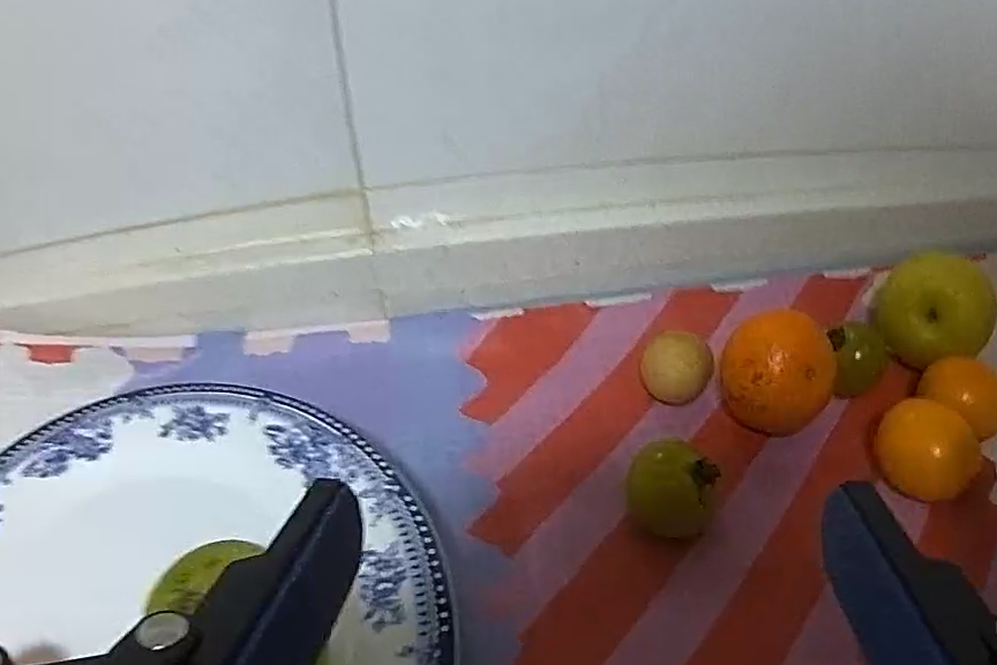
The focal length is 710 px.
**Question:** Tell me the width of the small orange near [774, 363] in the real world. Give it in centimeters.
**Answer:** 3.9 cm

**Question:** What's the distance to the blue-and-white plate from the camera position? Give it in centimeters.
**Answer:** 18.1 cm

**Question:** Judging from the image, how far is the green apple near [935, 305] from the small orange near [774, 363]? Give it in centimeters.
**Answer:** 7.4 cm

